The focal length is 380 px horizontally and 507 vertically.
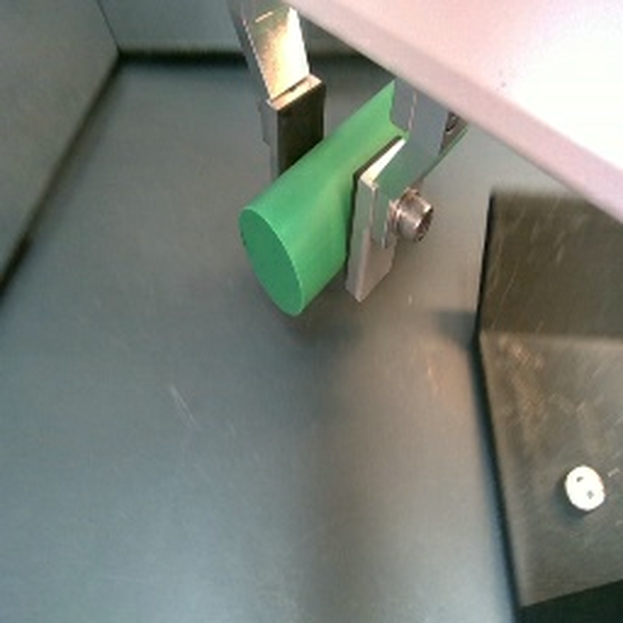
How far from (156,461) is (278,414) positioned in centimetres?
4.5

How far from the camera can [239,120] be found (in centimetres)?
22.2

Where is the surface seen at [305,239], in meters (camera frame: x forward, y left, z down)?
(0.132, 0.000, -0.019)

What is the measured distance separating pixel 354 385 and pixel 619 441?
90 millimetres

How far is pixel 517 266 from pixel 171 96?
0.676 feet

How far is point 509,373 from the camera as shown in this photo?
13.9 cm

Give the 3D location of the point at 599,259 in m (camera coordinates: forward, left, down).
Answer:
(0.138, -0.108, -0.015)

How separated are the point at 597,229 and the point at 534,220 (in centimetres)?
2.3

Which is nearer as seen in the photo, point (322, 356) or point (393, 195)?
point (393, 195)

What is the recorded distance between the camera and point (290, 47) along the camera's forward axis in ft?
0.448

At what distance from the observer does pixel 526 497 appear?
12.0 centimetres

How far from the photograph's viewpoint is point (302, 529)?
12.4 centimetres

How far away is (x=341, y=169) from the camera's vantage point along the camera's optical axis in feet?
0.461

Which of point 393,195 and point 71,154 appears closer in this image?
point 393,195

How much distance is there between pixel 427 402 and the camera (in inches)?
5.61

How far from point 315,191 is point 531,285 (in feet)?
0.281

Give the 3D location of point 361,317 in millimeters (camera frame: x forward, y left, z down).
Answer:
(160, -24, 1)

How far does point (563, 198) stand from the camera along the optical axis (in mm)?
135

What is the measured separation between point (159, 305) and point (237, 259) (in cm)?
3.7

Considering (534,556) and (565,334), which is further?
(565,334)

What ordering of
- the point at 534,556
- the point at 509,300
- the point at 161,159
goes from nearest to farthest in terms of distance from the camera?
the point at 534,556, the point at 509,300, the point at 161,159

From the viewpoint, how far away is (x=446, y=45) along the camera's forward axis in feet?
0.215

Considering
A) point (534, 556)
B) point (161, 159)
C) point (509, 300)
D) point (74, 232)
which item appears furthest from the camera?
point (161, 159)
